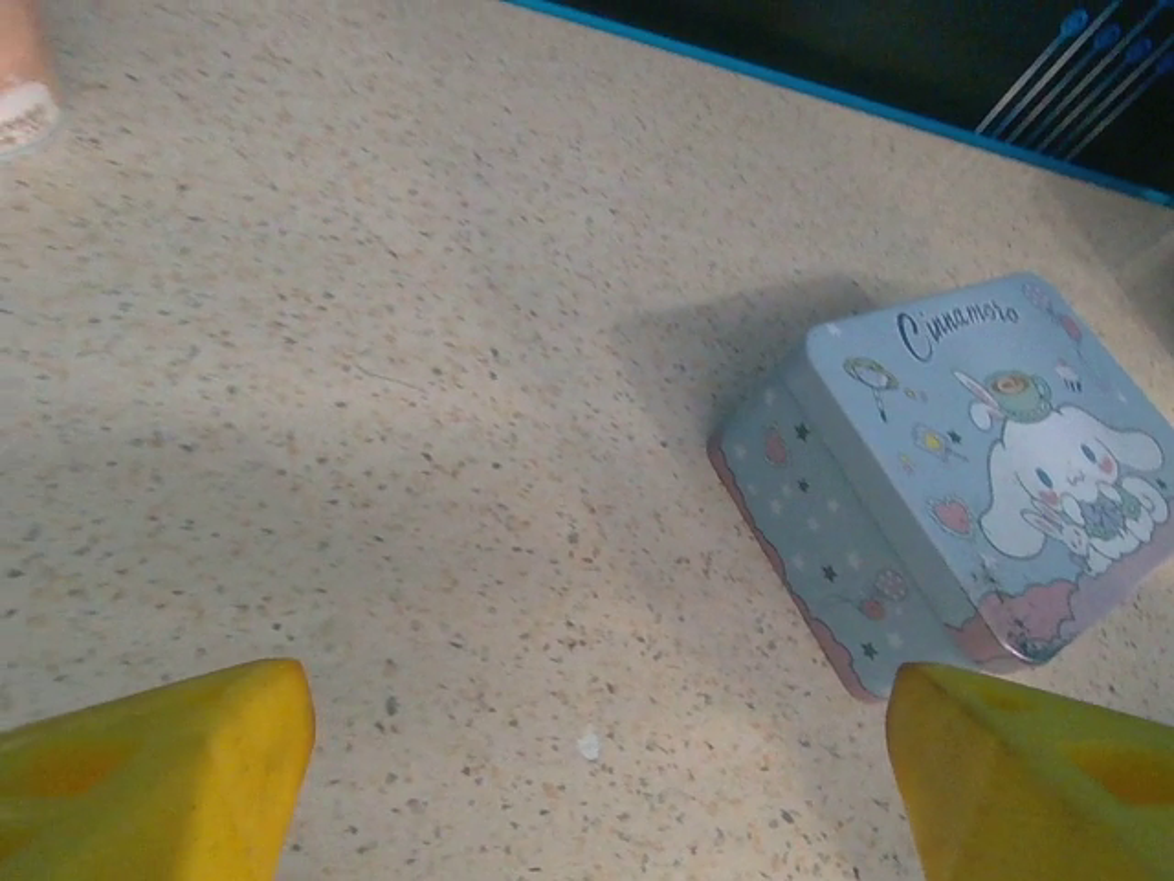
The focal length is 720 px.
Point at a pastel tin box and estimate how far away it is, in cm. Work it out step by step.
Location: (947, 472)
Edge pixels: (864, 315), (1061, 646)
Apparent size = sqrt((1061 - 864)**2 + (646 - 315)**2) = 385 px
True size ~ 12.6 cm
Depth = focal length * true size / apparent size = 720 * 12.6 / 385 = 23.6 cm
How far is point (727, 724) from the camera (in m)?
0.247
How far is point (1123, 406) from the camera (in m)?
0.299
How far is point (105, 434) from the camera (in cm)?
22.3
